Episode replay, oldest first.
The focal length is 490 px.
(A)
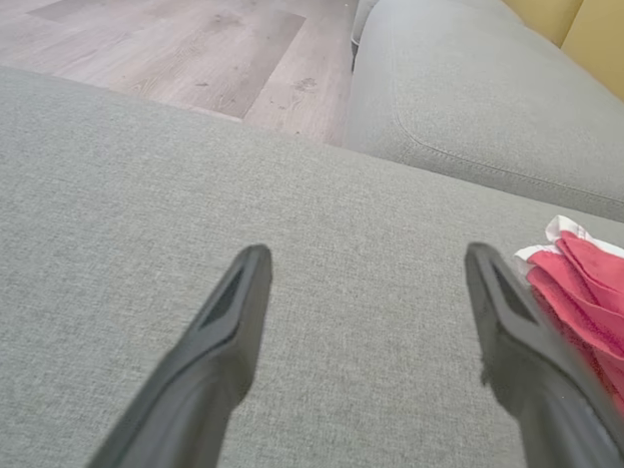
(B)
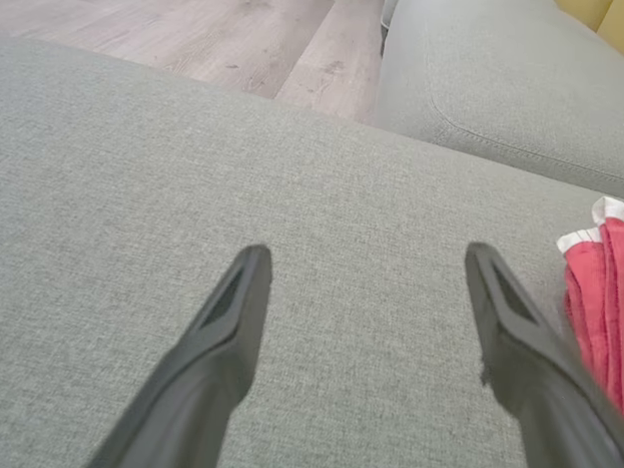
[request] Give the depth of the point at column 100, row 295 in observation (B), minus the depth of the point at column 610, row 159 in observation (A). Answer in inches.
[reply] -16.1 in
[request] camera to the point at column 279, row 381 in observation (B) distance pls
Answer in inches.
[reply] 7.9 in
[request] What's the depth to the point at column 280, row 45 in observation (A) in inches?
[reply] 72.4 in
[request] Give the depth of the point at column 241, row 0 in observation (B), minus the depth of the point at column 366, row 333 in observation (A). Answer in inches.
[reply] 64.6 in
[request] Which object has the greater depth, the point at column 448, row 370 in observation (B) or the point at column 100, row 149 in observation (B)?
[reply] the point at column 100, row 149 in observation (B)
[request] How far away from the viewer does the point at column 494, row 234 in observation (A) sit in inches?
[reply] 13.7 in
